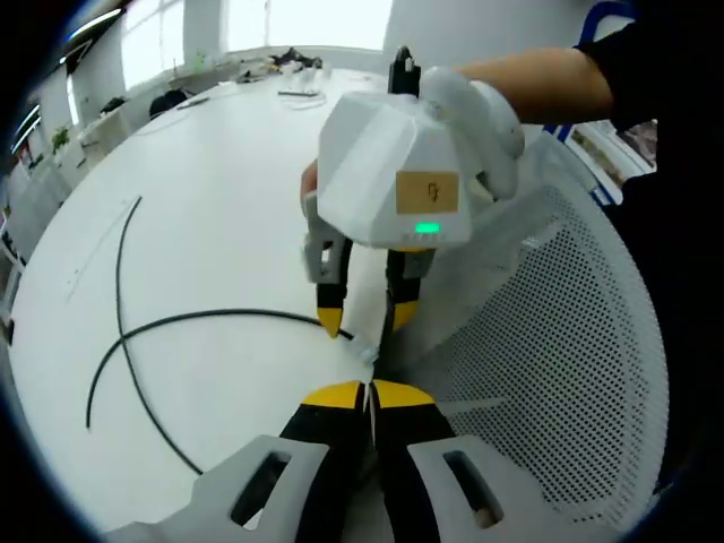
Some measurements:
Measured from the camera, the spot at pixel (382, 69) is 1.49 m away.
Judging by eye, the spot at pixel (257, 80) is 0.91 m from the camera.
The spot at pixel (282, 371) lies at roughly 0.22 m from the camera.
Between the spot at pixel (282, 420) and the spot at pixel (221, 132), the object deeper in the scene is the spot at pixel (221, 132).
